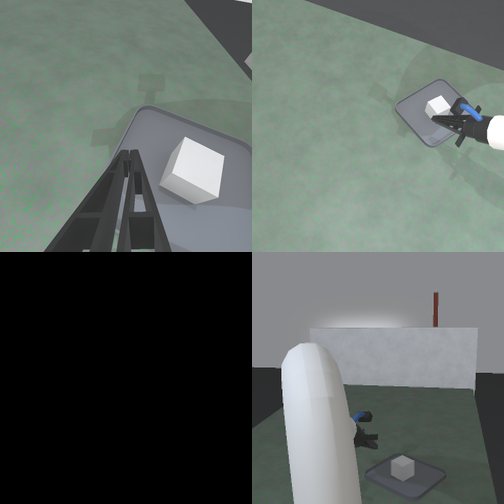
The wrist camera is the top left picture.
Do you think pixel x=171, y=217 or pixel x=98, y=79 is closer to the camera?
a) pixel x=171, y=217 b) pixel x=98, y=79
a) pixel x=171, y=217
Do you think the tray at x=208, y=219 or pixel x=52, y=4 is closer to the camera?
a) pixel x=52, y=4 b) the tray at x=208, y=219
b) the tray at x=208, y=219
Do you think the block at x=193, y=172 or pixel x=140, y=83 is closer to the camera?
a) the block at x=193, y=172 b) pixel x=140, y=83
a) the block at x=193, y=172
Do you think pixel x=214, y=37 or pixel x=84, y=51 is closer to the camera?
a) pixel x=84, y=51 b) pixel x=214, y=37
a) pixel x=84, y=51
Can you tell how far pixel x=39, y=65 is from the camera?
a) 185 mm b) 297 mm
b) 297 mm
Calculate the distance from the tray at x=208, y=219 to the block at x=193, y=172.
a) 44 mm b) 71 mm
b) 71 mm
